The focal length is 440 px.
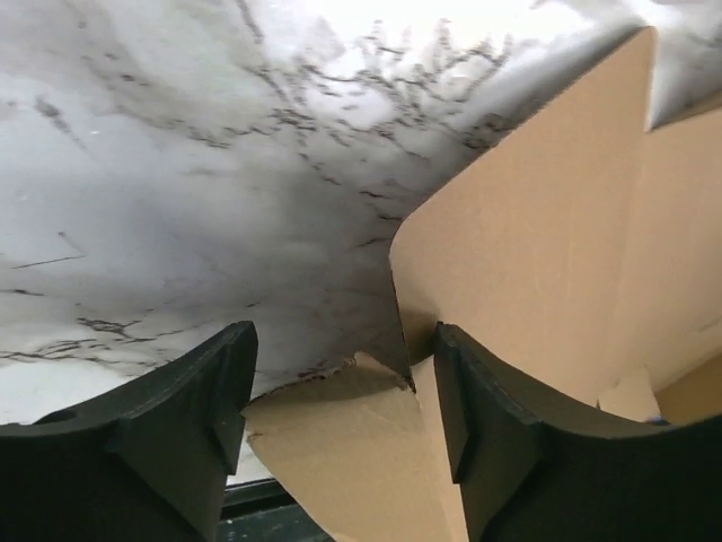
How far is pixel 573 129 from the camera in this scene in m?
0.184

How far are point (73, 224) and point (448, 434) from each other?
0.400 feet

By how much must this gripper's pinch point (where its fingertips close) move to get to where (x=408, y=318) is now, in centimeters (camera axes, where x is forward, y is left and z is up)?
(1.4, -2.3, 0.3)

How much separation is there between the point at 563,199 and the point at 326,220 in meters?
0.114

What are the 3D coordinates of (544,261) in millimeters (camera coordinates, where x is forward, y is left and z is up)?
(216, -88, 7)

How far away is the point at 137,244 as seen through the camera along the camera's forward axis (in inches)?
5.31

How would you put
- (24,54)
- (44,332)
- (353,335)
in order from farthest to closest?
(353,335) > (44,332) > (24,54)

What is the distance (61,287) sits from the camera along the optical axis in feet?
0.431

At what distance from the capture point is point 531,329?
0.236 m

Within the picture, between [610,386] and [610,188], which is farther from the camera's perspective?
[610,386]

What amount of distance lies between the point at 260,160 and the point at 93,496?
0.335 feet

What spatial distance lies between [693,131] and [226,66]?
238 mm

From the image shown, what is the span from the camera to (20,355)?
137mm

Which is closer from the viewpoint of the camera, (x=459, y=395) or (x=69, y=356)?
(x=459, y=395)

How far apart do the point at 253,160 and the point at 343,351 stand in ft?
0.330

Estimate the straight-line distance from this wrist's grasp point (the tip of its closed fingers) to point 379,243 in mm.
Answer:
46

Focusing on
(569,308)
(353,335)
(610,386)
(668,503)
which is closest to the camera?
(668,503)

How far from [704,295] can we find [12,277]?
1.478 ft

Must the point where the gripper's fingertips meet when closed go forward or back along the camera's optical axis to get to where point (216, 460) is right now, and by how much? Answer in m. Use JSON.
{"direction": "back", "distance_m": 0.041}

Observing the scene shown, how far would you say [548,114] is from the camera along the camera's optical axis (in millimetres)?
174

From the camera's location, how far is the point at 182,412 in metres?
0.088

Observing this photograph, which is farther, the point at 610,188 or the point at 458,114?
the point at 610,188

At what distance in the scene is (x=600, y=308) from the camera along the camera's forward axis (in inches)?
11.04

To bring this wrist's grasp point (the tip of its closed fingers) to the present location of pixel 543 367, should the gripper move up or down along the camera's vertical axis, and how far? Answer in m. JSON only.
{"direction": "down", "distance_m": 0.036}

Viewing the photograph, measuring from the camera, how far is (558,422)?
0.219 feet

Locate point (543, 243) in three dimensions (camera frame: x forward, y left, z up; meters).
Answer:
(0.209, -0.084, 0.016)

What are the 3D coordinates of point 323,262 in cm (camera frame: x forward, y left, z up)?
(17.1, 1.6, 0.5)
